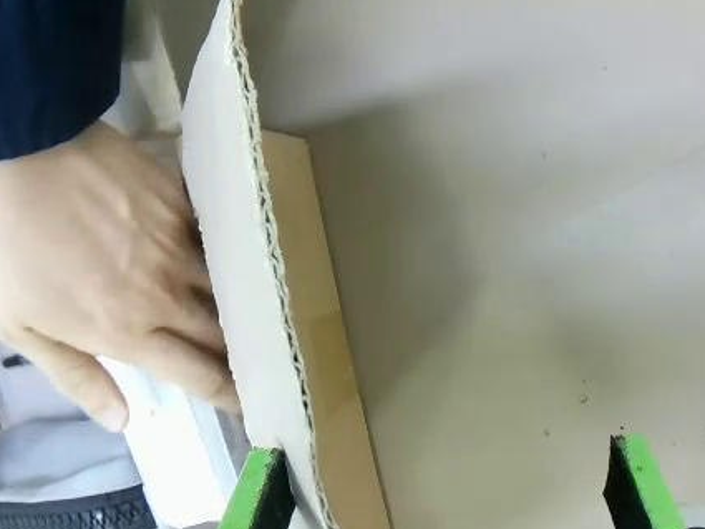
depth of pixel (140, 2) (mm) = 219
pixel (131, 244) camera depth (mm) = 217
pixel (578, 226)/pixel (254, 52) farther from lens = pixel (254, 52)
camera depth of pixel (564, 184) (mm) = 269
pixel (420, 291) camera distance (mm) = 300
